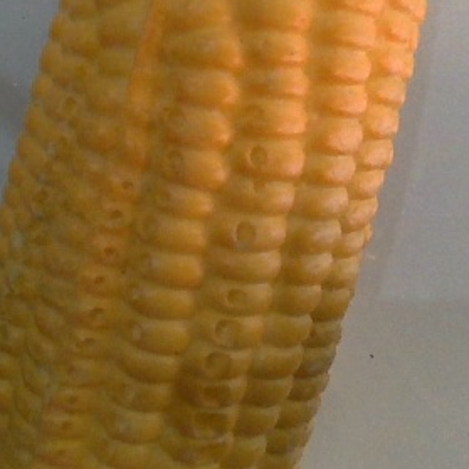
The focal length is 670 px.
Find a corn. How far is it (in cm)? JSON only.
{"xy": [184, 221], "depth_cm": 6.9}
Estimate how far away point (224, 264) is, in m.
0.070
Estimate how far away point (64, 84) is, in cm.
7.7
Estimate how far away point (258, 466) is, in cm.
8.0
